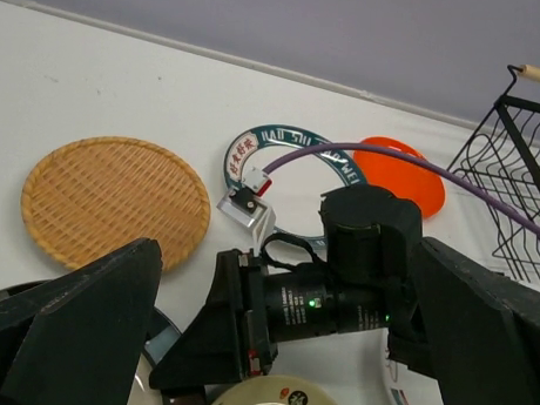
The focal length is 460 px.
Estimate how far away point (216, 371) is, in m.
0.348
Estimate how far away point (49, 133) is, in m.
0.500
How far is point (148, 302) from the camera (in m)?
0.137
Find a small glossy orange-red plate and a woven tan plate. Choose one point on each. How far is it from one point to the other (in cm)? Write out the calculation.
Small glossy orange-red plate: pixel (411, 181), depth ≈ 68.2 cm
Woven tan plate: pixel (101, 193), depth ≈ 46.7 cm
Gap across the image ≈ 36.7 cm
Depth gap = 68.2 − 46.7 = 21.5 cm
Total distance = √(gap across the image² + depth gap²) = √(36.7² + 21.5²) = 42.5 cm
